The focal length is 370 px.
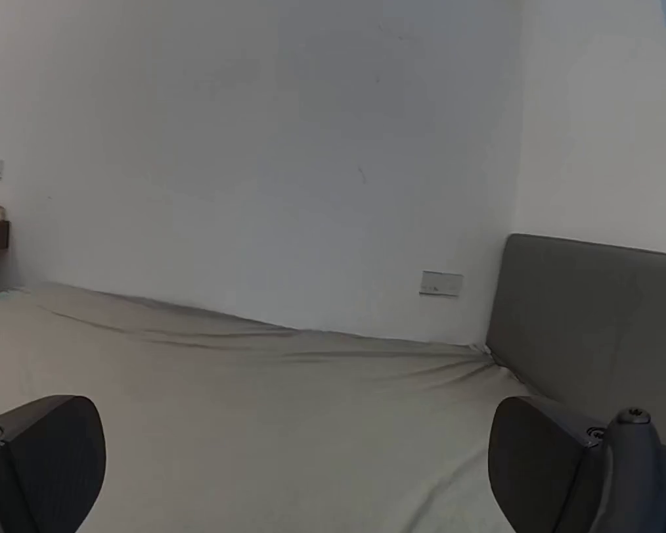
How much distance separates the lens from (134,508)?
457 mm

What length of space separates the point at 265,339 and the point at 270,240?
15.27 inches

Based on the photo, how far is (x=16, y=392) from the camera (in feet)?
1.987

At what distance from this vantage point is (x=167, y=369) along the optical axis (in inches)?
37.19

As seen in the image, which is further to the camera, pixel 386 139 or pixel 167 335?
pixel 386 139

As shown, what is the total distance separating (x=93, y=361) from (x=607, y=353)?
1.382m

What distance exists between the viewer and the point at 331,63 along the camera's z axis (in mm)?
1345

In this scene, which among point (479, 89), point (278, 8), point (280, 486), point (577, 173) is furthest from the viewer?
point (479, 89)

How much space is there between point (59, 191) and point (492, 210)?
190.9 cm

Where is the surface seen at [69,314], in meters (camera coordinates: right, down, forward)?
(-0.927, 0.194, 1.101)

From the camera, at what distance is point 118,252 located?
55.10 inches

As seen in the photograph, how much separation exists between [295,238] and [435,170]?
0.630 m

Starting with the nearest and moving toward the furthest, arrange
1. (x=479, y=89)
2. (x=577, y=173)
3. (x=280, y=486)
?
(x=280, y=486)
(x=577, y=173)
(x=479, y=89)

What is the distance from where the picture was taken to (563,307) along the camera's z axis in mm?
1039

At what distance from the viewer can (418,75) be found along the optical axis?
1377 mm

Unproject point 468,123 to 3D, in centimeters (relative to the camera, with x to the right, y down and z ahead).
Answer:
(58.0, -58.5, 142.2)

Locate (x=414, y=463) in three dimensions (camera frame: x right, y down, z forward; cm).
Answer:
(17.9, 42.2, 72.5)

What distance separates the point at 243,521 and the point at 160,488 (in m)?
0.152

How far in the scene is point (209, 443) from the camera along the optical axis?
2.236ft

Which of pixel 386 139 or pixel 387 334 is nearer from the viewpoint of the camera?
pixel 386 139

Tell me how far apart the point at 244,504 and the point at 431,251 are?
1190 mm

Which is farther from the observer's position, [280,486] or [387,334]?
[387,334]

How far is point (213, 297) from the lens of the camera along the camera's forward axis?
1.457 m
